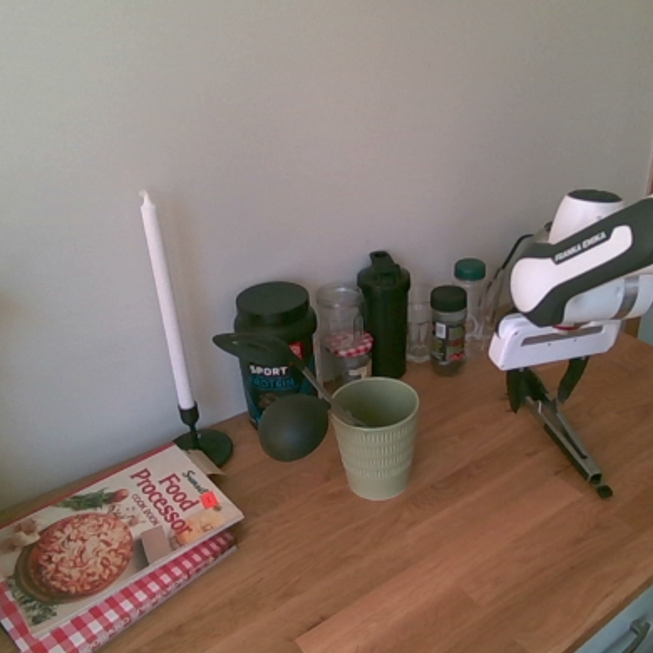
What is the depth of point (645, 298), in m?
0.774
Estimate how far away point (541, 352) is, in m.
0.939
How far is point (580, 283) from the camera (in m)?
0.688
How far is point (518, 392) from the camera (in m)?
0.981
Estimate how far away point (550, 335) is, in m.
0.930
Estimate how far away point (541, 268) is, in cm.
74.0
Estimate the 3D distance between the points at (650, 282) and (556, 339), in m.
0.194
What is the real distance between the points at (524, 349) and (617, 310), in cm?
17.3
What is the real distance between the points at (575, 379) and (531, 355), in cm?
11.6
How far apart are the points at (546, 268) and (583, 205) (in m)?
0.134
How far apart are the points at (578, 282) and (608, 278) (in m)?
0.038
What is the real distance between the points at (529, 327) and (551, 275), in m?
0.186
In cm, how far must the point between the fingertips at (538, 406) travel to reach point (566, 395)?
4.6
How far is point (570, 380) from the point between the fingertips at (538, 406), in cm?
6.3
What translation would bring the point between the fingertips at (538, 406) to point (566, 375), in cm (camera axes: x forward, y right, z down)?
-1.2, 4.1, -4.8
